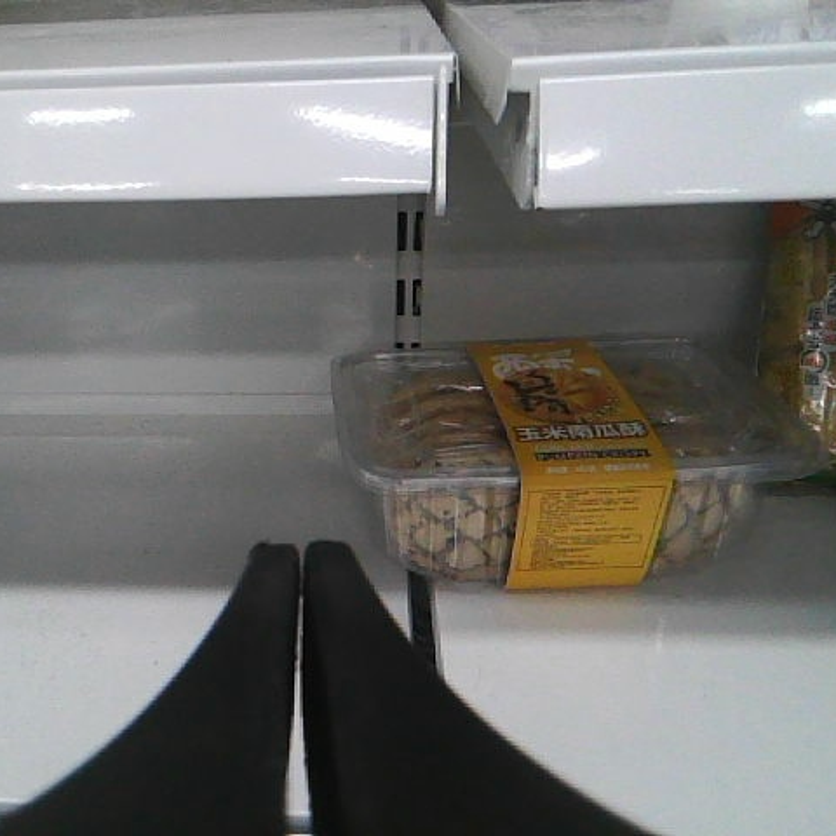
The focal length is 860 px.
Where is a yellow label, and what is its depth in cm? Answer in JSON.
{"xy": [561, 460], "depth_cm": 40.9}
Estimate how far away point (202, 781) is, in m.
0.06
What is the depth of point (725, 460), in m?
0.41
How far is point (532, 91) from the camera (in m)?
0.19
